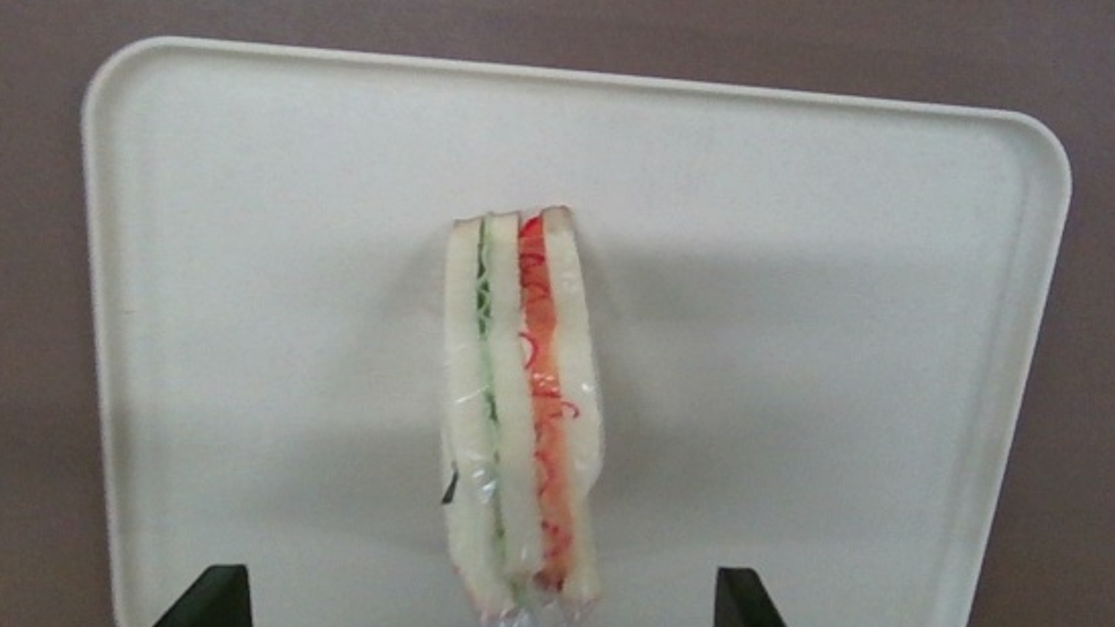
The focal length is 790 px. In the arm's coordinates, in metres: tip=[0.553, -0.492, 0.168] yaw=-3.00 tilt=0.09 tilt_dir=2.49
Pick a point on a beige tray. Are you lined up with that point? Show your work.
Beige tray: pixel (827, 378)
Spot straight below the gripper: (491, 420)
Gap right in the image ≈ 0.141 m
Gap up in the image ≈ -0.010 m (measured parallel to the ground, though from here the point appears above the landing spot)
Image right, in the arm's axes = (cos(yaw), sin(yaw)) = (cos(-3.00), sin(-3.00)) = (-0.990, -0.141)
Image up, in the arm's axes = (-sin(yaw), cos(yaw)) = (0.141, -0.990)
Move = gap right × image right + gap up × image up = 0.141 × (-0.990, -0.141) + (-0.010) × (0.141, -0.990) = (-0.141, -0.010) m
Target = tip + move = (0.553, -0.492) + (-0.141, -0.010) = (0.412, -0.502) m
Length of the move = √((-0.141)² + (-0.010)²) = 0.141 m
Lined up (within 0.02 m)? 0.141 ≥ 0.02, so no
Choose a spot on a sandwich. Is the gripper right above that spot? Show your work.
Sandwich: pixel (522, 429)
Spot straight below the gripper: (491, 420)
Gap right in the image ≈ 0.010 m
Gap up in the image ≈ -0.001 m
Image right, in the arm's axes = (cos(yaw), sin(yaw)) = (cos(-3.00), sin(-3.00)) = (-0.990, -0.141)
Image up, in the arm's axes = (-sin(yaw), cos(yaw)) = (0.141, -0.990)
Move = gap right × image right + gap up × image up = 0.010 × (-0.990, -0.141) + (-0.001) × (0.141, -0.990) = (-0.010, 0.000) m
Target = tip + move = (0.553, -0.492) + (-0.010, 0.000) = (0.543, -0.492) m
Length of the move = √((-0.010)² + 0.000²) = 0.010 m
Lined up (within 0.02 m)? 0.010 < 0.02, so yes
